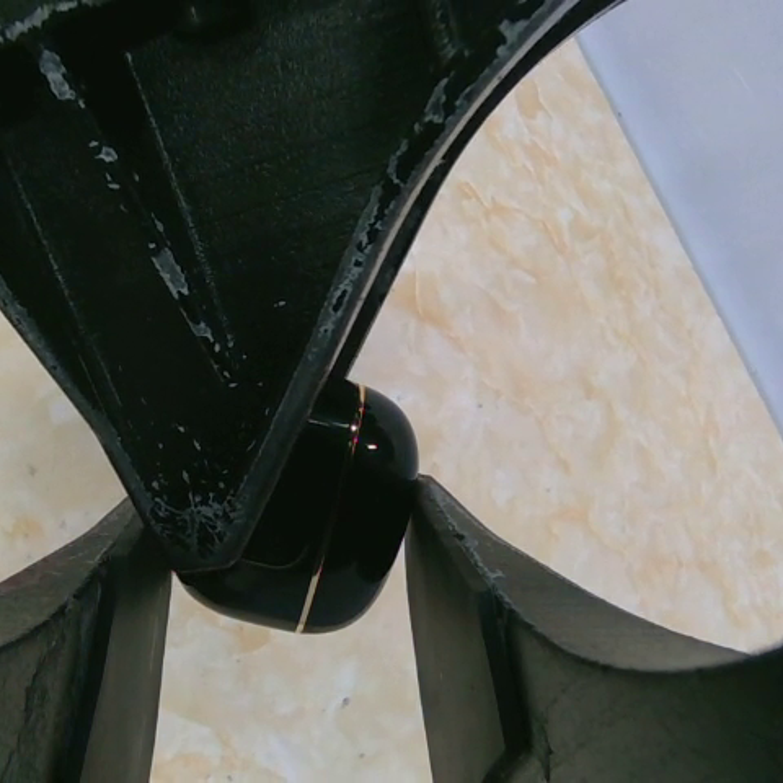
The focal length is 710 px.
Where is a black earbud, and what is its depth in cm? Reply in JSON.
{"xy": [305, 578], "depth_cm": 13.2}
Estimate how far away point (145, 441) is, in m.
0.102
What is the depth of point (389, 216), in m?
0.080
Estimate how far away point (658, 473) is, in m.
0.462
